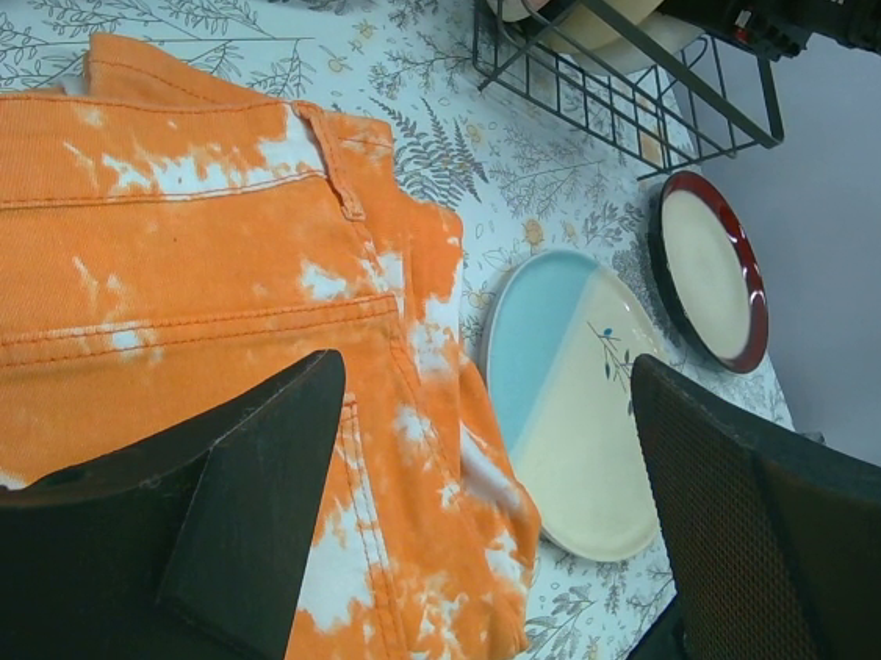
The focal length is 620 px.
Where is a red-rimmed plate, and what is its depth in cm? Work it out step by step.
Position in the image: (711, 286)
Edges: (674, 175), (740, 372)
Apparent size = sqrt((740 - 674)^2 + (372 - 175)^2) = 208 px
Actual size: about 19.8 cm
Distance = focal length * actual size / apparent size = 620 * 19.8 / 208 = 59.0 cm
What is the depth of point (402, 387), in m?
0.285
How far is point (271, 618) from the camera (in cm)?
10.5
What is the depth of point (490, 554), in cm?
30.3
